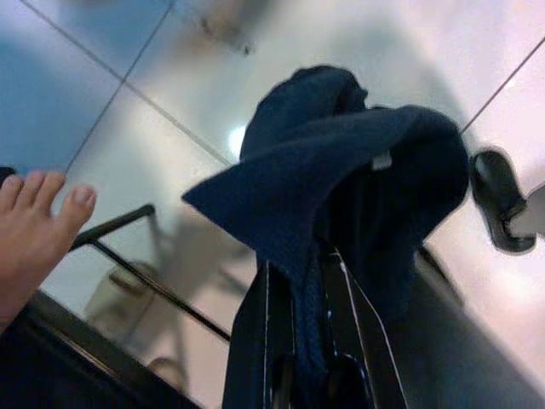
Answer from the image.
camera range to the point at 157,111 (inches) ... 28.4
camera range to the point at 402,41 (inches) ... 24.9
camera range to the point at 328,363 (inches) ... 2.6
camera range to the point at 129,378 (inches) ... 14.3
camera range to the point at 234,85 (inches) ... 27.0
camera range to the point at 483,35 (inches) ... 23.9
